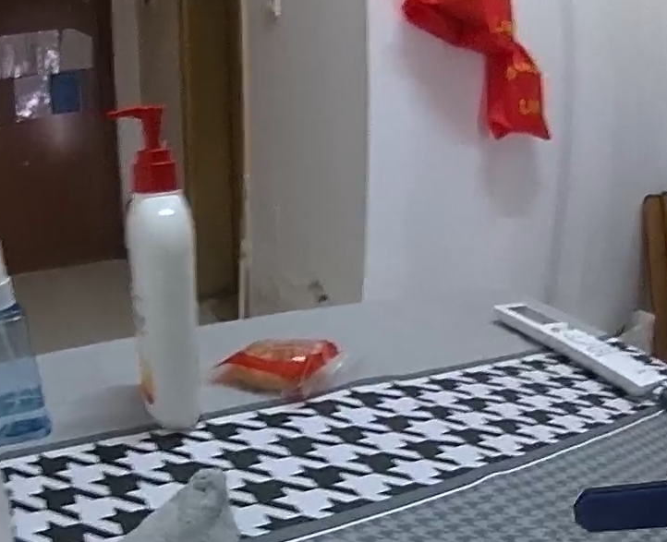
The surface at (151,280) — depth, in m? ~0.312 m
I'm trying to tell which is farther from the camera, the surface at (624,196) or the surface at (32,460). The surface at (624,196)
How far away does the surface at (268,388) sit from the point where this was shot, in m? ~0.390 m
